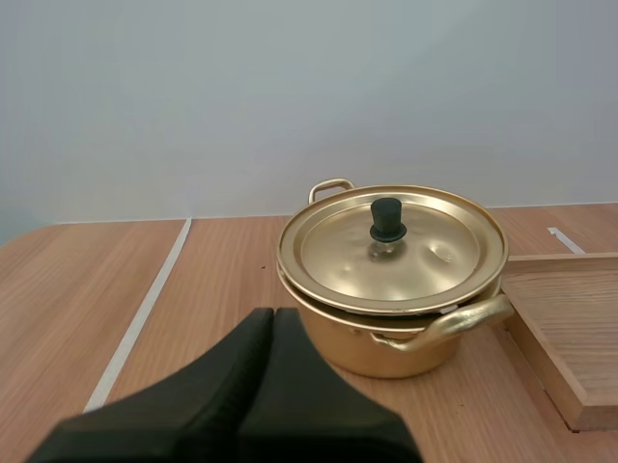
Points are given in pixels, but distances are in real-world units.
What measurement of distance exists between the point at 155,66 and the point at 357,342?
35.9 centimetres

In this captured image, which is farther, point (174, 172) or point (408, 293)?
point (174, 172)

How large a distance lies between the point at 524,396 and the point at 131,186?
18.53 inches

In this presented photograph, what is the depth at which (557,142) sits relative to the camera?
458 mm

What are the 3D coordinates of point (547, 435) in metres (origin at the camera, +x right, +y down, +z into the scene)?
(0.143, 0.128, 0.230)

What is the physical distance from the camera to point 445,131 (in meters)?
0.45

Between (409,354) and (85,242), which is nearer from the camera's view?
(409,354)

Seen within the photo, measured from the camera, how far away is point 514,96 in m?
0.43

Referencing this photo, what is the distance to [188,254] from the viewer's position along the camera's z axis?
426 mm

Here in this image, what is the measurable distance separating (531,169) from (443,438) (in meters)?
0.38

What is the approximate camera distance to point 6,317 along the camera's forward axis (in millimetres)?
342

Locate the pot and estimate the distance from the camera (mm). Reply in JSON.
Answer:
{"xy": [391, 337], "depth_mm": 228}

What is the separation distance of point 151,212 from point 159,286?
0.519 ft

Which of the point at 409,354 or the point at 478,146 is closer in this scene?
the point at 409,354

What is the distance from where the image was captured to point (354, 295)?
0.806 ft

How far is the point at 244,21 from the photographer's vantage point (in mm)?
383

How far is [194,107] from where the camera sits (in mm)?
428

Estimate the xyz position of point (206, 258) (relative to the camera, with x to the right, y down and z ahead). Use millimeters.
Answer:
(-122, 33, 419)
